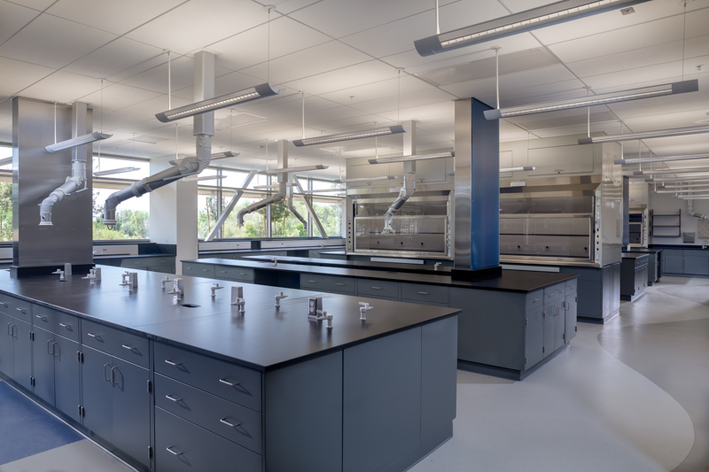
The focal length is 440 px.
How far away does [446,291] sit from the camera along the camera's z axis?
14.3 ft

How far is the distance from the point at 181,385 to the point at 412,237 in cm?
666

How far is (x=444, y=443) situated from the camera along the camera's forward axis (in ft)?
9.16

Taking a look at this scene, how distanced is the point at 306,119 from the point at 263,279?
232 cm

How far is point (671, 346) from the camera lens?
519 cm

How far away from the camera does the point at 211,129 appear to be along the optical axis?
439 centimetres

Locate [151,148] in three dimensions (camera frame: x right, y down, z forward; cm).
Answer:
(-378, -163, 827)

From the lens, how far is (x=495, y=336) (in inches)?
160

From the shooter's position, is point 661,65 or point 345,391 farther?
point 661,65

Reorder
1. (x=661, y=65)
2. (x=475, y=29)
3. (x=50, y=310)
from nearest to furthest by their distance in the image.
(x=475, y=29) → (x=50, y=310) → (x=661, y=65)

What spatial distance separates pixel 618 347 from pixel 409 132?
149 inches

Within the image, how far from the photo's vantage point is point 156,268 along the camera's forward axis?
8797 mm

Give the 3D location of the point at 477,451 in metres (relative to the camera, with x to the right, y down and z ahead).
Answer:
(0.75, 1.31, 2.70)

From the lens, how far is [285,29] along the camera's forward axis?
343 centimetres

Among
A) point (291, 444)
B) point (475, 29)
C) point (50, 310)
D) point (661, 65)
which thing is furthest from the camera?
point (661, 65)

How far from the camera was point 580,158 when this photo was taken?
22.3 ft

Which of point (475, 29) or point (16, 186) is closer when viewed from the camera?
point (475, 29)

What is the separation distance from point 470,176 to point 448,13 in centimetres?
215

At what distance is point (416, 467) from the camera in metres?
2.51

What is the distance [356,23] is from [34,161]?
4.17 m

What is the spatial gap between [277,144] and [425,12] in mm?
4825

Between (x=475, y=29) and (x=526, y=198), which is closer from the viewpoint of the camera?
(x=475, y=29)

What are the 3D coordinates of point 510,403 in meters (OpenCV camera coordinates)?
(1.21, 1.31, 3.47)
